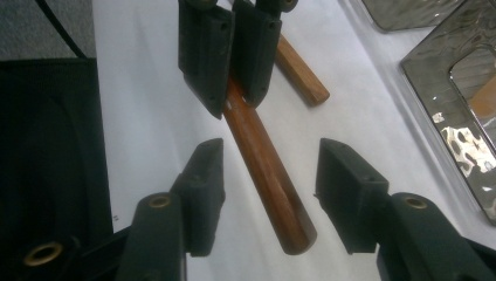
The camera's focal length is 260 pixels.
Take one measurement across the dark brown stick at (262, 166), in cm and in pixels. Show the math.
Actual size ≈ 1.2 cm
Opposite edges: (250, 173), (278, 159)
Apparent size = √((278 − 250)² + (173 − 159)²) = 31 px
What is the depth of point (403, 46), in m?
0.237
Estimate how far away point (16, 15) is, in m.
0.880
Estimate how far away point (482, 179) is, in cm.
17.7
